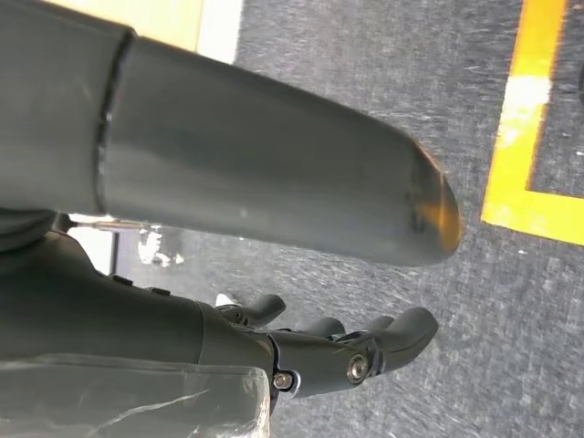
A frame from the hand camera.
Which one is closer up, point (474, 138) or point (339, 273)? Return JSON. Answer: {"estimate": "point (474, 138)"}
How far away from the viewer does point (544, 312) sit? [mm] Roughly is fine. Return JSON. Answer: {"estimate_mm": 505}
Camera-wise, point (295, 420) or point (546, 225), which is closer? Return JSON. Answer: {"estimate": "point (546, 225)"}
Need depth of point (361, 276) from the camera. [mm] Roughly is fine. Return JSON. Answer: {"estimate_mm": 804}
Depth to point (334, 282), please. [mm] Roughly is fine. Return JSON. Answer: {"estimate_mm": 878}
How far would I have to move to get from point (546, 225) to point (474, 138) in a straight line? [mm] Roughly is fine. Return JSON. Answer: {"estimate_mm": 177}
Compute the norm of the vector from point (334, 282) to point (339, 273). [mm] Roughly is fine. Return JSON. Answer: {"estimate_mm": 29}
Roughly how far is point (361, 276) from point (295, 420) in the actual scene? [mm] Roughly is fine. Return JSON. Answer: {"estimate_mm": 435}
